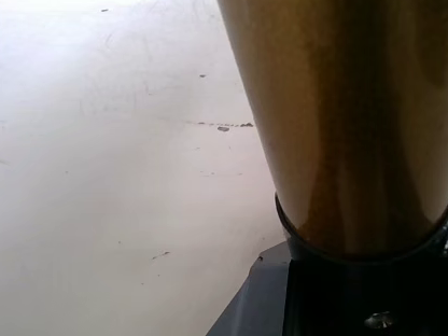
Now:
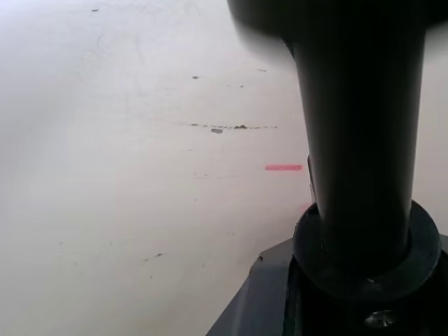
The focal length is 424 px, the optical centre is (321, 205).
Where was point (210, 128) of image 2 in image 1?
[217, 126]
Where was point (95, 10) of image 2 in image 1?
[104, 10]
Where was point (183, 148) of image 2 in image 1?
[190, 146]
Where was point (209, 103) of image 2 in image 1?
[216, 102]
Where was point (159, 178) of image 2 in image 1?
[166, 177]
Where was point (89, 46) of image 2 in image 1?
[99, 46]
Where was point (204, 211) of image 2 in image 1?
[209, 210]
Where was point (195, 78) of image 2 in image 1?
[202, 76]
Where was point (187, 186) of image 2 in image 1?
[194, 185]
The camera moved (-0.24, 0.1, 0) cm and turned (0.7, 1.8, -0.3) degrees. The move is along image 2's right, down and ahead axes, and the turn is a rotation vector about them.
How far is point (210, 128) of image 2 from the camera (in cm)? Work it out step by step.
In image 1: (217, 126)
Lens distortion: small
Corrected for the turn = (217, 126) rotated by (-0.7, -1.8, 0.3) degrees = (203, 130)
Parallax in x = 203 − 210 = -7 px, too small to triangulate
Depth ≈ 15.0 cm
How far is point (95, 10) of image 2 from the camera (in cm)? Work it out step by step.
In image 1: (104, 10)
Lens distortion: small
Corrected for the turn = (104, 10) rotated by (-0.7, -1.8, 0.3) degrees = (89, 12)
Parallax in x = 89 − 95 = -6 px, too small to triangulate
Depth ≈ 22.9 cm
